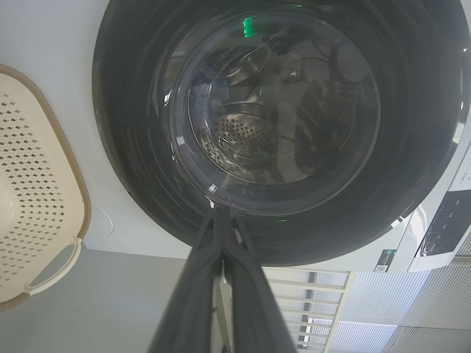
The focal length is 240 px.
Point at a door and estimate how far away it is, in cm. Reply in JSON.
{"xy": [120, 147], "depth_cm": 33.2}
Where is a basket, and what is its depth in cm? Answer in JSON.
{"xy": [38, 162], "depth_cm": 38.0}
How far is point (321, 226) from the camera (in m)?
0.36
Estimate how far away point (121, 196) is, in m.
0.44
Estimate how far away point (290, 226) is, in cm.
37.9
